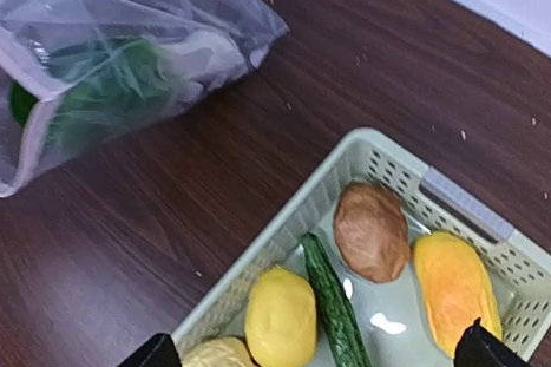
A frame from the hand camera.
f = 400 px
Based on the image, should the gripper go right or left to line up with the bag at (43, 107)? left
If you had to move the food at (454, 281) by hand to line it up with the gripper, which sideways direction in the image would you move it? left
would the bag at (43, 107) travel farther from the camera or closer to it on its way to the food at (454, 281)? farther
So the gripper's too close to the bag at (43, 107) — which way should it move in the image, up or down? down
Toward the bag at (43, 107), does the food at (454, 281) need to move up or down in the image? up
